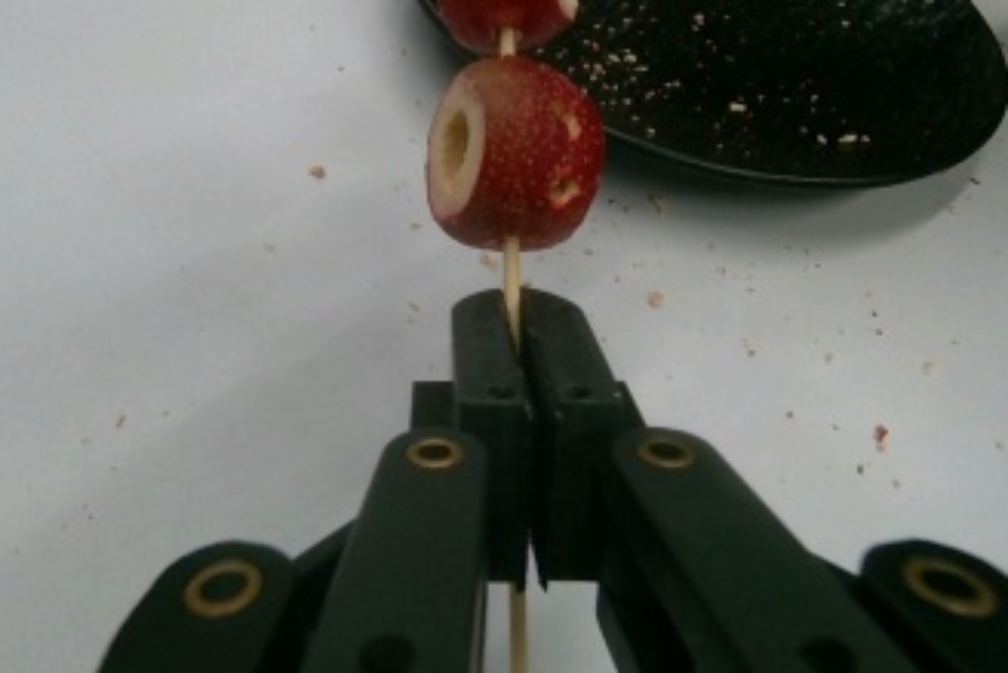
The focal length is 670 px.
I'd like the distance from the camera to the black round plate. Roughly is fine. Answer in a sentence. The range from the camera to the black round plate is 0.23 m.
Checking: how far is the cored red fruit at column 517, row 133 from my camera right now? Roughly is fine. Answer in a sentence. In this image, the depth of the cored red fruit at column 517, row 133 is roughly 0.08 m.
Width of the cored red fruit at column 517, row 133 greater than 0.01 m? yes
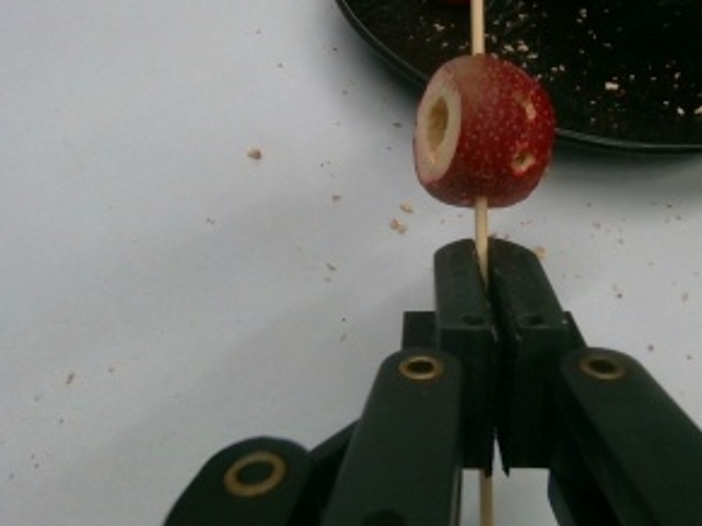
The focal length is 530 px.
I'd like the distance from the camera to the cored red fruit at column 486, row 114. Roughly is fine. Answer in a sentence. The range from the camera to the cored red fruit at column 486, row 114 is 0.08 m.
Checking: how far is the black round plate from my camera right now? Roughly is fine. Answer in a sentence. In this image, the depth of the black round plate is roughly 0.21 m.
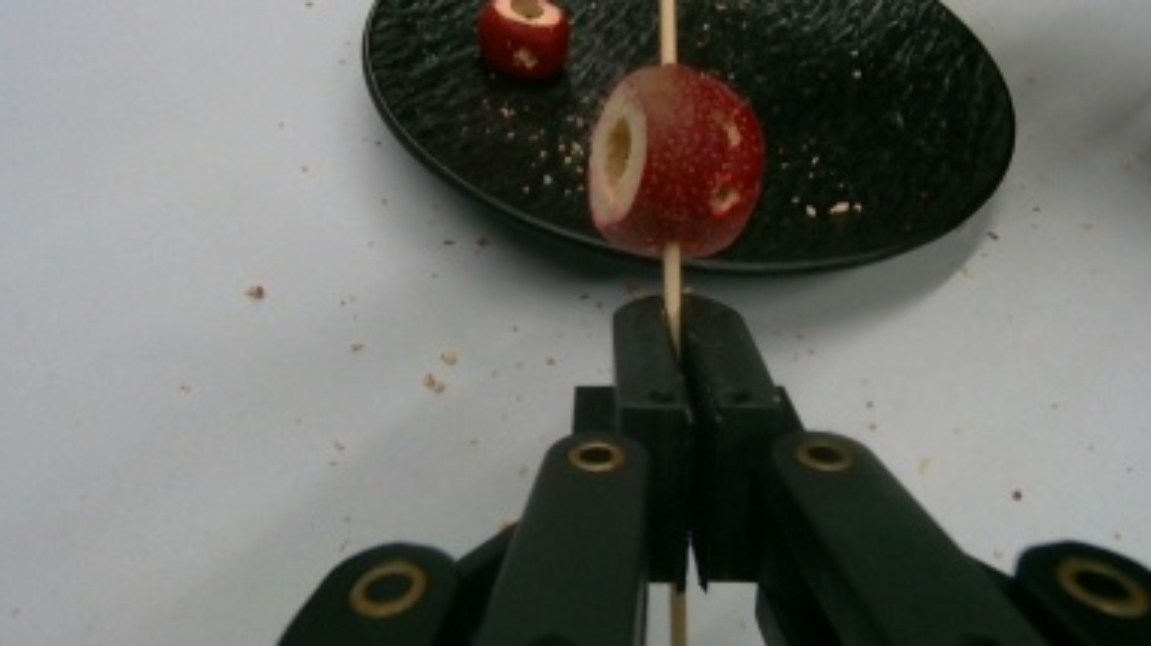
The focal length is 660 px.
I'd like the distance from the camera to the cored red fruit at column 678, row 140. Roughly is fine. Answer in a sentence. The range from the camera to the cored red fruit at column 678, row 140 is 0.08 m.
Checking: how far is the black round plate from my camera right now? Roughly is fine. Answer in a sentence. In this image, the depth of the black round plate is roughly 0.23 m.
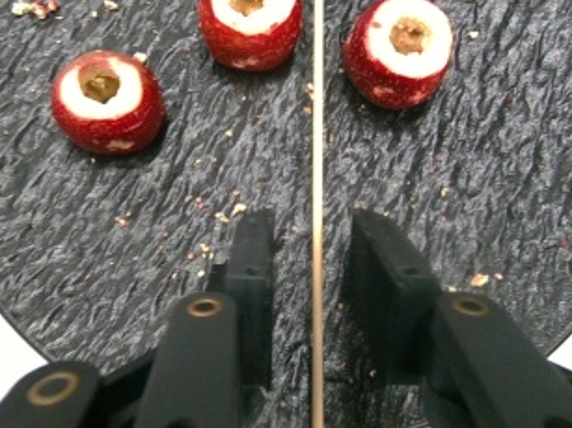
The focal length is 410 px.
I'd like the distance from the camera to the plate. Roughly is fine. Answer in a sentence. The range from the camera to the plate is 0.12 m.
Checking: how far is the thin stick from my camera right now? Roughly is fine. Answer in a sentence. In this image, the depth of the thin stick is roughly 0.11 m.
